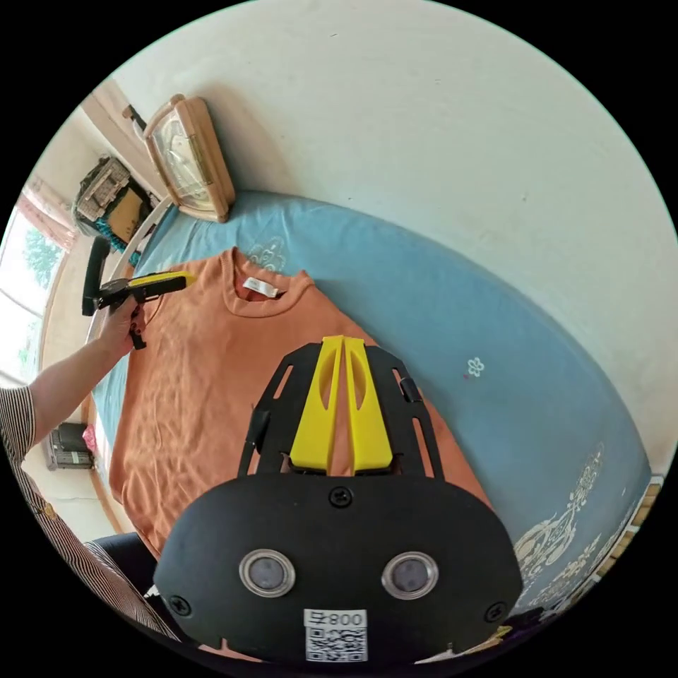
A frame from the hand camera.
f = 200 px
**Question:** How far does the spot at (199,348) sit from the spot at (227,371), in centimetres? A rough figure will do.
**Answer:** Roughly 10 centimetres in a straight line.

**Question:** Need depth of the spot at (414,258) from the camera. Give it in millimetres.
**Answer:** Somewhere near 297 millimetres.

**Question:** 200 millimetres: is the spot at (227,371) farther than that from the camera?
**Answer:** Yes

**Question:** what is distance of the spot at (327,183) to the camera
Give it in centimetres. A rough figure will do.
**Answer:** 31 centimetres or so.

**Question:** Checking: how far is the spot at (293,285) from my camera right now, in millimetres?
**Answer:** I'd say 301 millimetres.

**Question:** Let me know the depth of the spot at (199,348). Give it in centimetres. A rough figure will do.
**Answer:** Roughly 33 centimetres from the viewpoint.

